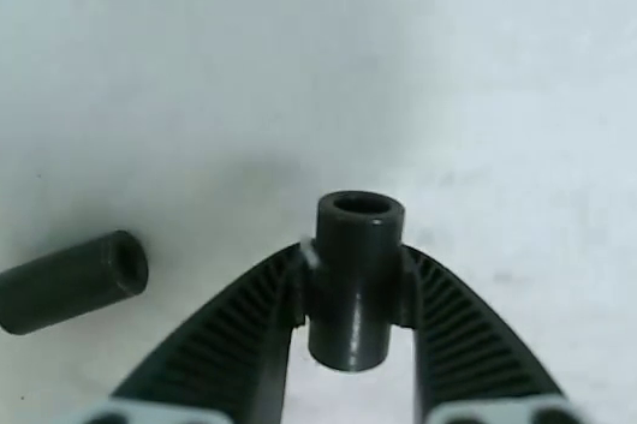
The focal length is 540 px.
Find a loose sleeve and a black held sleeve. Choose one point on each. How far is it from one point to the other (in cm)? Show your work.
Loose sleeve: at (71, 280), depth ≈ 12.6 cm
Black held sleeve: at (358, 294), depth ≈ 11.2 cm
Difference in the image plane ≈ 6.7 cm
Depth difference = 12.6 - 11.2 = 1.4 cm
Distance = √(difference in the image plane² + depth difference²) = √(6.7² + 1.4²) = 6.8 cm
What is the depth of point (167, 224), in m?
0.136
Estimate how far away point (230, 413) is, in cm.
8.0
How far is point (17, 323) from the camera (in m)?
0.129
